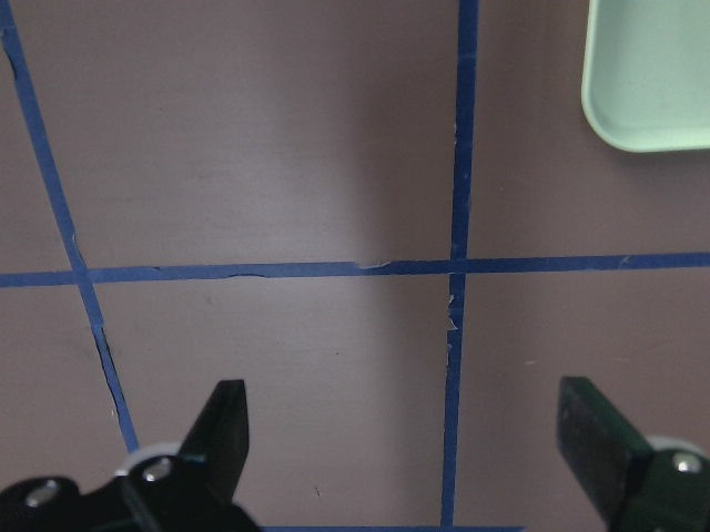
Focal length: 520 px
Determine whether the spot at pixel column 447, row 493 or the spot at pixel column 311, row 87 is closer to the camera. the spot at pixel column 311, row 87
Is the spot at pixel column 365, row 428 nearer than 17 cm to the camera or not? no
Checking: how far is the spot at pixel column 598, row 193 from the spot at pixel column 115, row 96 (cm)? about 28 cm
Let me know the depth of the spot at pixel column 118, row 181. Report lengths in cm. about 30 cm
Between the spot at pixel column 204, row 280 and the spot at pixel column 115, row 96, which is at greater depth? the spot at pixel column 204, row 280
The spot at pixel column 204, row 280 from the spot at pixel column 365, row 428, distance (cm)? about 16 cm
